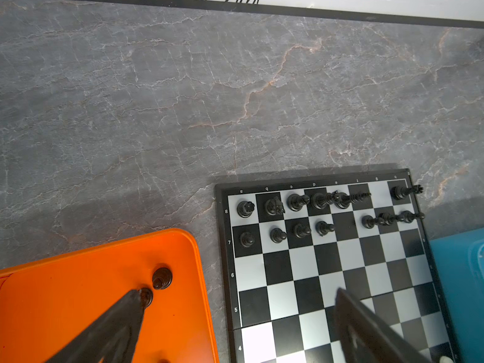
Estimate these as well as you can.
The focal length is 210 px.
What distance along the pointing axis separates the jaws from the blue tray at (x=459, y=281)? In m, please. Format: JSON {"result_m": 0.110}
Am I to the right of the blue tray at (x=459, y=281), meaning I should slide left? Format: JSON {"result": false}
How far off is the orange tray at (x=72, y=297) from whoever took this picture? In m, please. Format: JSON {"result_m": 0.201}
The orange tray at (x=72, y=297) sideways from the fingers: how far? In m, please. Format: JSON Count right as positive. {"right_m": -0.160}
